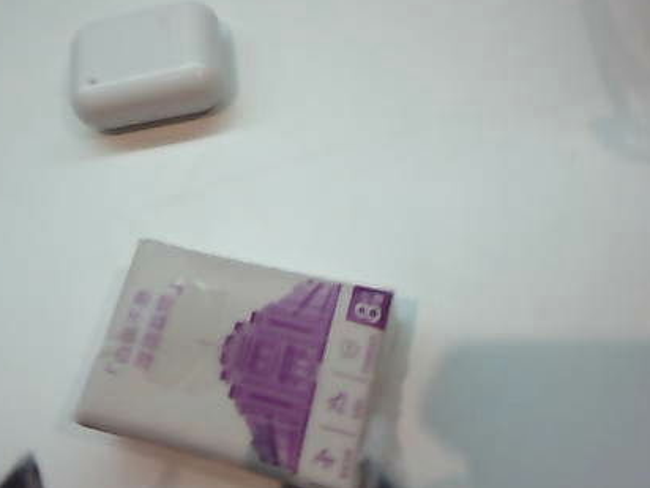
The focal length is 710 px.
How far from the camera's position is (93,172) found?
0.818ft

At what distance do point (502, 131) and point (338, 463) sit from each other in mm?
122

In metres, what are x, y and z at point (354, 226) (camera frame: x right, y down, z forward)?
(0.009, -0.006, 0.229)

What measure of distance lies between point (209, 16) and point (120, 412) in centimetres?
14.4

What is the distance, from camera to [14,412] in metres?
0.219

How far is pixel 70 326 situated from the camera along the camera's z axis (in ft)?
0.748

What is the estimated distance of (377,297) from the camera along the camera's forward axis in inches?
7.15

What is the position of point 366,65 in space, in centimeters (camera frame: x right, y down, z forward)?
(1.5, -6.3, 25.2)

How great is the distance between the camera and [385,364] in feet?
0.693

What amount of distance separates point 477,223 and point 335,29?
0.300 feet

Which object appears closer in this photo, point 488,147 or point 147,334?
point 147,334

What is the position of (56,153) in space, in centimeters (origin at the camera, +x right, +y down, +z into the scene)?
(-9.8, -3.3, 25.4)

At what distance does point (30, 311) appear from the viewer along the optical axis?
9.12 inches

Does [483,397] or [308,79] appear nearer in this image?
[483,397]

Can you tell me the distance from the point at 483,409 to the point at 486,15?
137mm

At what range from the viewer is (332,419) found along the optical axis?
0.172m

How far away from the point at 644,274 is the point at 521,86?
0.235 ft

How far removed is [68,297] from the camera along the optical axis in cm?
23.2

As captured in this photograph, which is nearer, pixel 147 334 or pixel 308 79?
pixel 147 334

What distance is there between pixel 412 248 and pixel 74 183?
12.1 centimetres

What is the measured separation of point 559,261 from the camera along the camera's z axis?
21.7 centimetres
